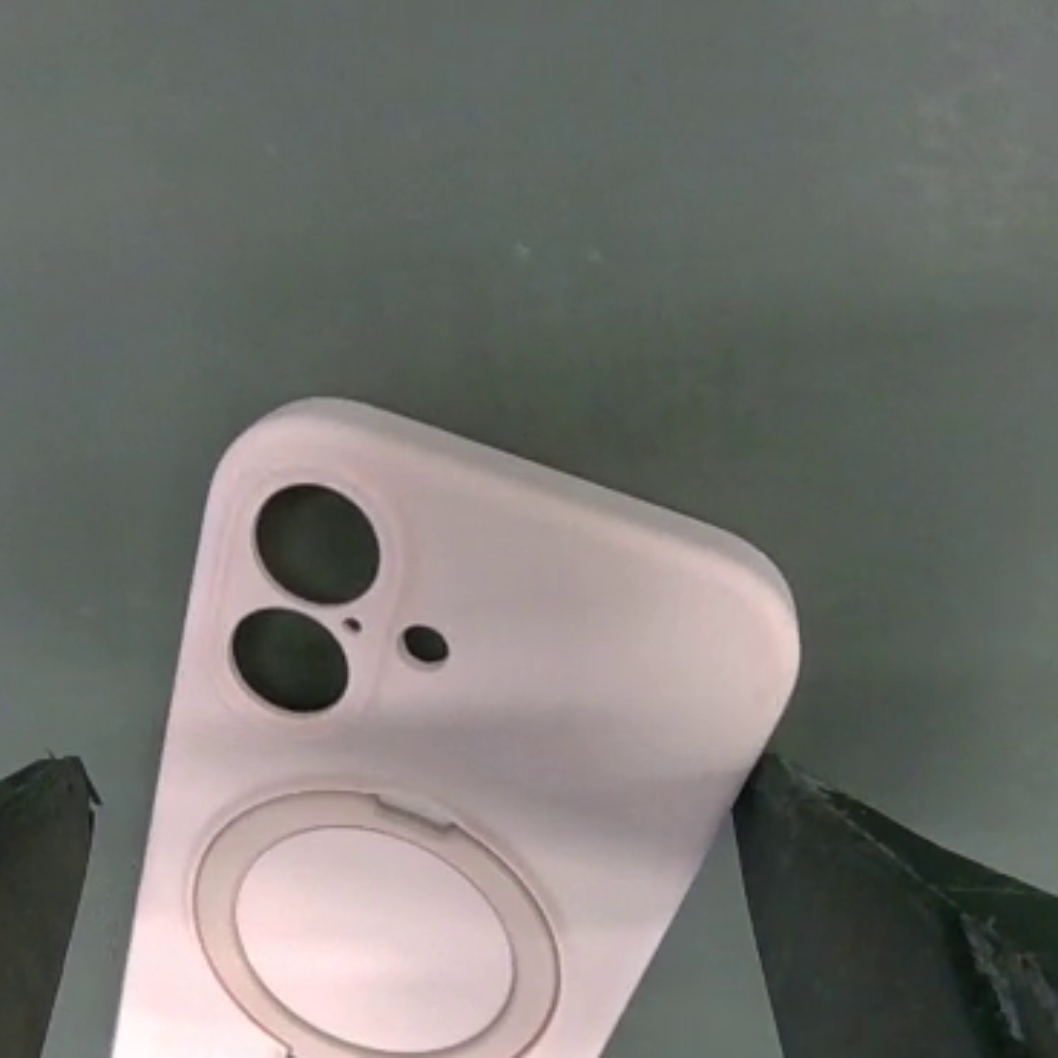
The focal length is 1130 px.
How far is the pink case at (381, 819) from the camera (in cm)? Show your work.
Physical span ≈ 7.4 cm
Edge pixels: (167, 726), (657, 941)
Span in the image = √((657 - 167)² + (941 - 726)²) = 535 px
Distance from the camera = focal length × physical span / span in the image = 1130 × 7.4 / 535 = 15.6 cm
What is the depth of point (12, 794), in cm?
12.8
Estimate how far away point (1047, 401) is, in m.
0.119
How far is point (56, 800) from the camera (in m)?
0.137
